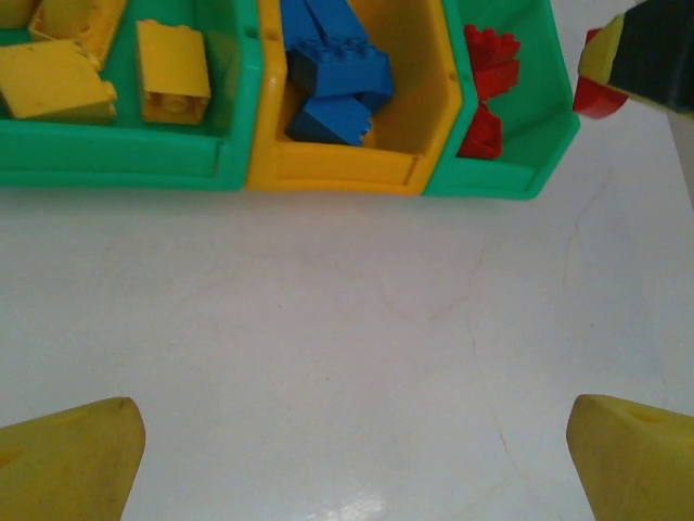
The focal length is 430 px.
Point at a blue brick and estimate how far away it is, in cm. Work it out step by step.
Pixel: (326, 119)
Endpoints: (295, 116), (368, 122)
Apparent size = sqrt((368 - 295)**2 + (122 - 116)**2) = 73 px
Physical size ~ 4.7 cm
Distance = focal length * physical size / apparent size = 430 * 4.7 / 73 = 27.7 cm
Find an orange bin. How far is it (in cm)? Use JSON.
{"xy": [396, 160], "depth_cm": 26.1}
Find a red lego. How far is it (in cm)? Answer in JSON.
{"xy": [483, 138], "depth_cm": 30.7}
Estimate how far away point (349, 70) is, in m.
0.247
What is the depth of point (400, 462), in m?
0.272
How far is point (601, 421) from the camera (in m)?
0.082
